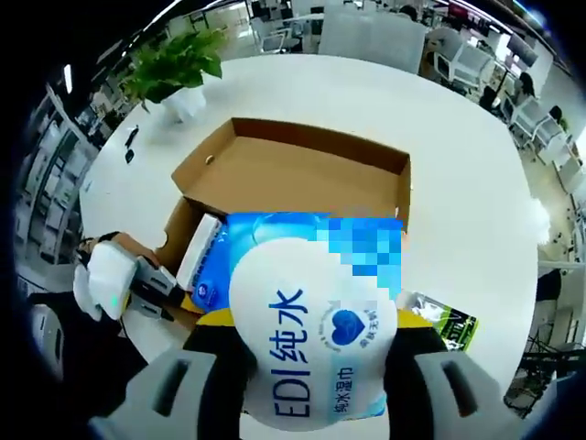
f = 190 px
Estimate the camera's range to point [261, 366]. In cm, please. 6.8 cm.
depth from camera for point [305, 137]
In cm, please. 27.4 cm.
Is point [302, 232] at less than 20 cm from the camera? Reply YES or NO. YES.
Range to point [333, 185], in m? 0.246 m.
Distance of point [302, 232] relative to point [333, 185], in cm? 17.6 cm.
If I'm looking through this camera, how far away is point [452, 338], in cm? 20.0 cm.
